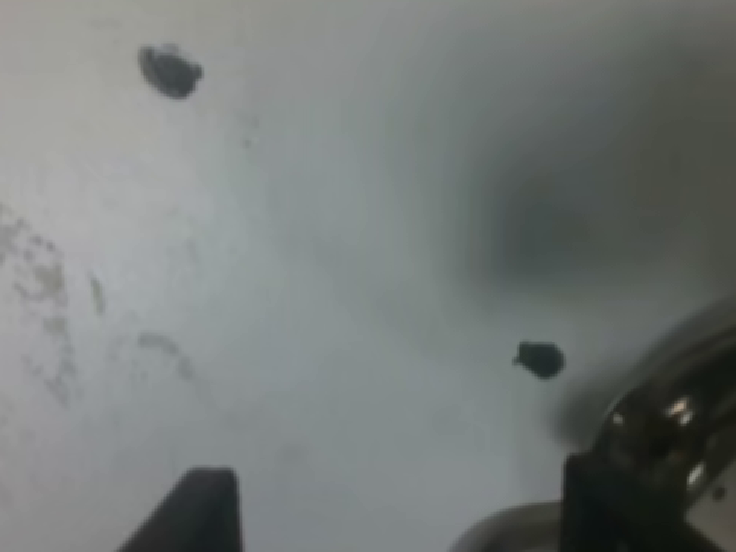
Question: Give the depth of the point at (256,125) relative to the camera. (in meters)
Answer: 0.172 meters

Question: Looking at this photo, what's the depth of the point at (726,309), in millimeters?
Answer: 170 millimeters

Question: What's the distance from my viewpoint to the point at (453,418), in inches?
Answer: 7.3 inches

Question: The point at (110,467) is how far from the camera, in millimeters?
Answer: 202 millimeters

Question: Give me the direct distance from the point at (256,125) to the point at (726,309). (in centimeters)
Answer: 9.2 centimeters

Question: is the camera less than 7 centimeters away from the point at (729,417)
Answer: no

